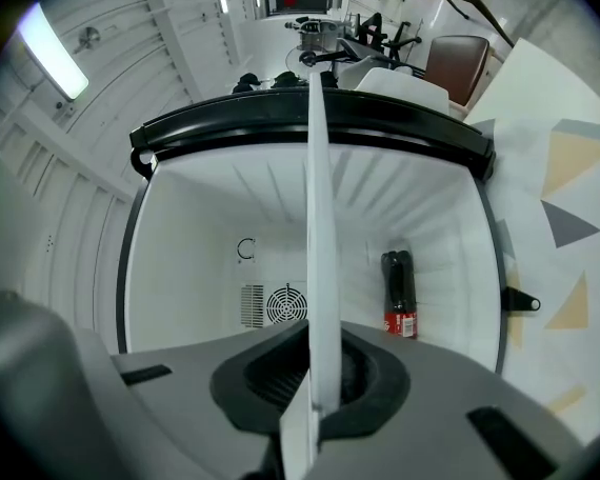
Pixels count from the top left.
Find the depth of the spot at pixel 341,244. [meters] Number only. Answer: 0.319
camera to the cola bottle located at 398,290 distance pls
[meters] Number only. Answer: 0.251
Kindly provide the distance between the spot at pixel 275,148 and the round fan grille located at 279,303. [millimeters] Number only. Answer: 260
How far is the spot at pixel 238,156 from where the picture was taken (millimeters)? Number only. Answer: 154
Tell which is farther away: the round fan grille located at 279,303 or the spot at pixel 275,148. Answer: round fan grille located at 279,303
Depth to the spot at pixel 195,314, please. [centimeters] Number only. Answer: 21.4
